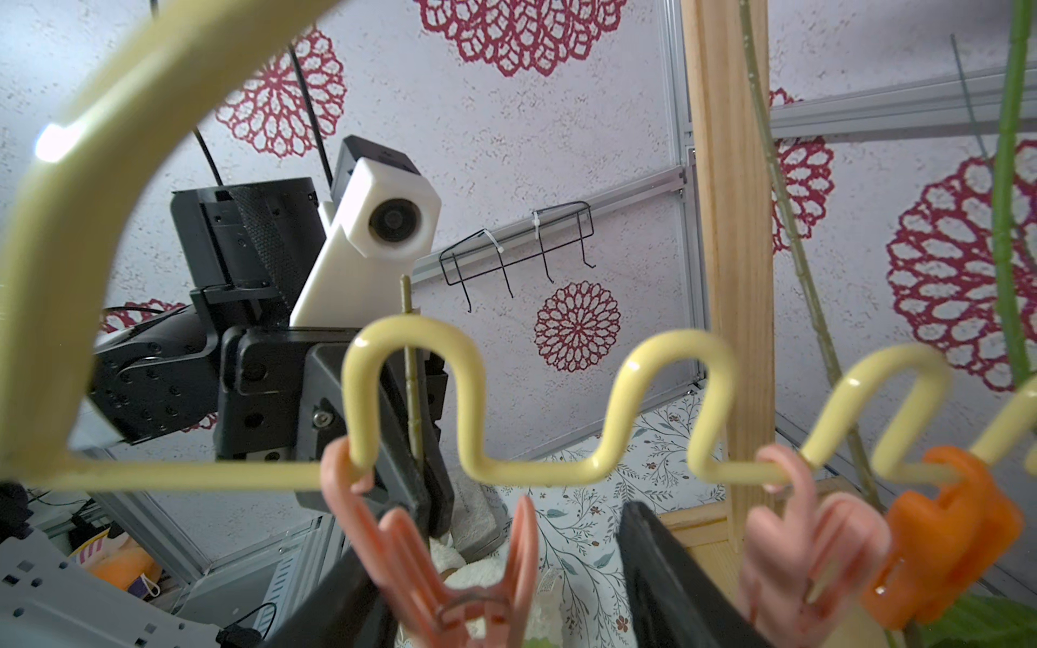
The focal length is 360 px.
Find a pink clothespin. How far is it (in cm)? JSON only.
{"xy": [829, 543], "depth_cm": 10.0}
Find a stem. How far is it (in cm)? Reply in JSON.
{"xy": [761, 120], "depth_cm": 25.5}
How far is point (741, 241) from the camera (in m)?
0.288
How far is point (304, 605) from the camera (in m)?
0.063
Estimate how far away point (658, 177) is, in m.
0.581
